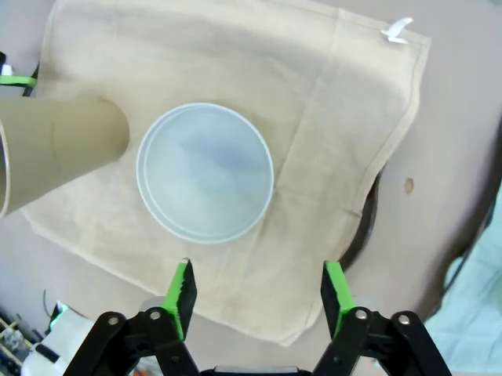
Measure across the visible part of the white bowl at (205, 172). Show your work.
Actual size ≈ 11.6 cm
Opposite edges: (154, 122), (256, 223)
Apparent size = √((256 − 154)² + (223 − 122)²) = 144 px
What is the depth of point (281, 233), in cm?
27.4
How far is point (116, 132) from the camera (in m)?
0.253
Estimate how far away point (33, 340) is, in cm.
202.9
